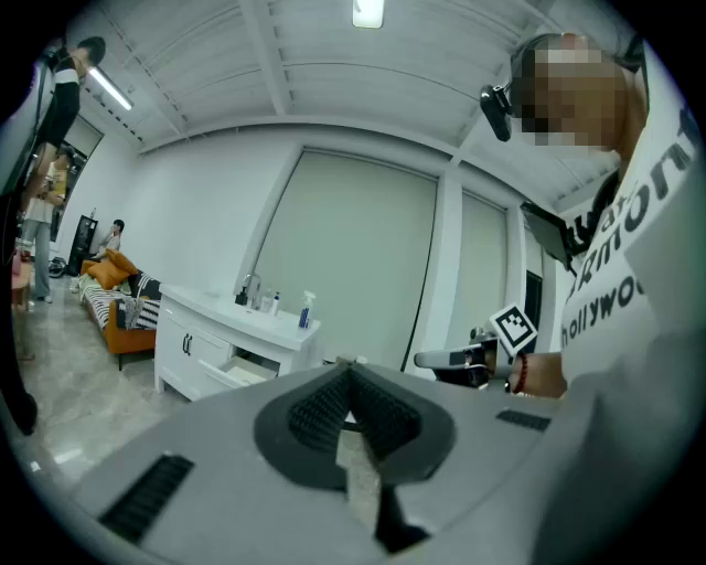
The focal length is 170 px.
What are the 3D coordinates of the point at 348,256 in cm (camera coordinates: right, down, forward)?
(-2.1, -22.6, 144.0)

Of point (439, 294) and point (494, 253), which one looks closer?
point (439, 294)

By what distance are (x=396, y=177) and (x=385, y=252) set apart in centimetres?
85.9

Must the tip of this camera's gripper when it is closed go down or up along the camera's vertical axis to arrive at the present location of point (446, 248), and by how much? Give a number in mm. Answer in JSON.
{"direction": "up", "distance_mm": 339}

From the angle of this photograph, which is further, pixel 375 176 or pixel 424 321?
pixel 375 176

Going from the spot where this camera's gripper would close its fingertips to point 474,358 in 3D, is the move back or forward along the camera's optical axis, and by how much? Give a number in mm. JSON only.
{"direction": "forward", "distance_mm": 89}

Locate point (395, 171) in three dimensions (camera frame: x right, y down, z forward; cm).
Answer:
(48.1, -118.5, 155.6)

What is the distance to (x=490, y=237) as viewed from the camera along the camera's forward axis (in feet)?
4.868

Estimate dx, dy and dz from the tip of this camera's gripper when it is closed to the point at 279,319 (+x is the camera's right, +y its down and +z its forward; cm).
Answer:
(-50.7, 20.8, 100.2)

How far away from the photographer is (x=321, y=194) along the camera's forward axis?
4.923 feet

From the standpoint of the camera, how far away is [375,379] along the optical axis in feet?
0.275

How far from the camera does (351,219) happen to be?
58.15 inches

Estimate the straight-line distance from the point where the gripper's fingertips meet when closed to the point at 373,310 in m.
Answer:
1.321

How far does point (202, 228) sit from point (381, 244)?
172.6cm

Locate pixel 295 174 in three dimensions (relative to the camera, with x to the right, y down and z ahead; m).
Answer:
(-0.581, -1.134, 1.531)

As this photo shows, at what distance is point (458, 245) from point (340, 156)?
59.45 inches

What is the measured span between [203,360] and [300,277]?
3.081ft

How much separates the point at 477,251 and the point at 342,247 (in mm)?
1372

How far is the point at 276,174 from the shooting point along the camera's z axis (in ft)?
4.377

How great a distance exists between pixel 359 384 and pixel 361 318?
132.9 centimetres

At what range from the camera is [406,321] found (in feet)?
4.609

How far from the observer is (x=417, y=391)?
69 millimetres

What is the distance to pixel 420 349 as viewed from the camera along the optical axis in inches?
47.04

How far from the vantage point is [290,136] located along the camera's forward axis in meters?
1.407
